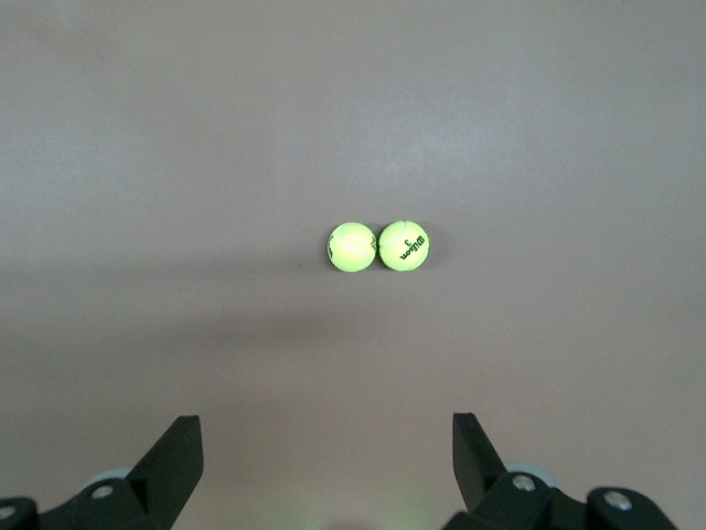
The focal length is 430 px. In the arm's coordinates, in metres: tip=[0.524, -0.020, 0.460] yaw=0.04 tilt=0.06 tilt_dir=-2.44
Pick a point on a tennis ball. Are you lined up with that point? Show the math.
Tennis ball: at (351, 242)
Spot straight below the gripper: (358, 264)
Gap right in the image ≈ -0.009 m
Gap up in the image ≈ 0.030 m
Image right, in the arm's axes = (cos(yaw), sin(yaw)) = (cos(0.04), sin(0.04)) = (0.999, 0.040)
Image up, in the arm's axes = (-sin(yaw), cos(yaw)) = (-0.040, 0.999)
Move = gap right × image right + gap up × image up = -0.009 × (0.999, 0.040) + 0.030 × (-0.040, 0.999) = (-0.010, 0.030) m
Target = tip + move = (0.524, -0.020) + (-0.010, 0.030) = (0.514, 0.010) m
Distance to move = √((-0.010)² + 0.030²) = 0.032 m
Lined up (within 0.02 m)? 0.032 ≥ 0.02, so no
